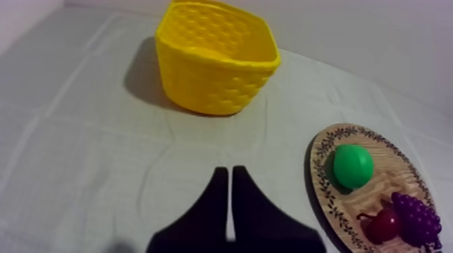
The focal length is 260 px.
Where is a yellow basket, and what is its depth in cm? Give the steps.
Position in the image: (208, 87)
Endpoints: (155, 39), (269, 77)
Size in pixels = sqrt((269 - 155)**2 + (77 - 39)**2) = 120 px
True size ~ 17.3 cm
Depth = focal length * true size / size in pixels = 260 * 17.3 / 120 = 37.5 cm
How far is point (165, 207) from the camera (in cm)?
28.6
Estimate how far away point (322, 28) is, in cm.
64.5
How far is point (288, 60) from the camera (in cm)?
66.5
